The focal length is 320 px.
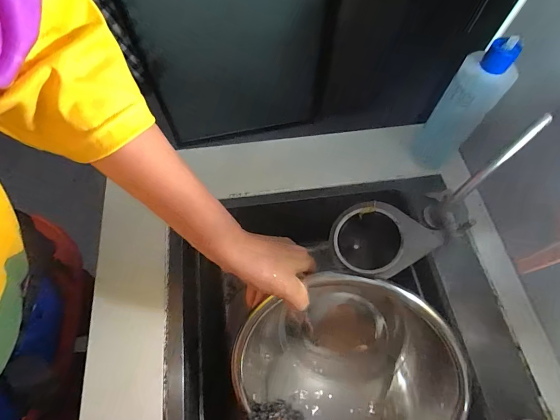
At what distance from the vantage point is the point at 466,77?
0.397 m

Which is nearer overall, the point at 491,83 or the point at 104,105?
the point at 104,105

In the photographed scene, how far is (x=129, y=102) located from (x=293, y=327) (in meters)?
0.394

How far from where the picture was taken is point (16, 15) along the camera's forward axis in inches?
7.85

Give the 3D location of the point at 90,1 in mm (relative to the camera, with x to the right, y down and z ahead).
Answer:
(-145, -159, 240)

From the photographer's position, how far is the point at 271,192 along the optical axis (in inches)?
20.26

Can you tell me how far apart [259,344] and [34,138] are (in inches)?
14.39

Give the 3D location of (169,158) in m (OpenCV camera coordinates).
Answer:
(-0.095, -0.045, 0.272)

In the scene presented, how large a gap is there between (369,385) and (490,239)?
27.1cm

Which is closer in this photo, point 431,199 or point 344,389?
point 344,389

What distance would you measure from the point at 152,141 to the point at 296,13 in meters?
1.133

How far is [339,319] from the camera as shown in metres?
0.730

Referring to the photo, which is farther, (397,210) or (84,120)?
(397,210)

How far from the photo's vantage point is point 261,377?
0.436 metres

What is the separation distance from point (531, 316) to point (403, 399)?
20.4 cm

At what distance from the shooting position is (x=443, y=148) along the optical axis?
53.7 centimetres

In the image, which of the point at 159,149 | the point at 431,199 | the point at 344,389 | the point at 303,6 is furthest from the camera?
the point at 303,6

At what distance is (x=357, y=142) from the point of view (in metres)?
0.567

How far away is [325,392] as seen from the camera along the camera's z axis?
17.16 inches

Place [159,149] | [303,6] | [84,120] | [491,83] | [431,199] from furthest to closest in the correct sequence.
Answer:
[303,6], [431,199], [491,83], [159,149], [84,120]

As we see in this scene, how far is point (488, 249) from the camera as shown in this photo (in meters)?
0.455

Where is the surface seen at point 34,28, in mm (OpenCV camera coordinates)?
(-163, -120, 209)

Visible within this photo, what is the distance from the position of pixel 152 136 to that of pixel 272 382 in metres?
0.357
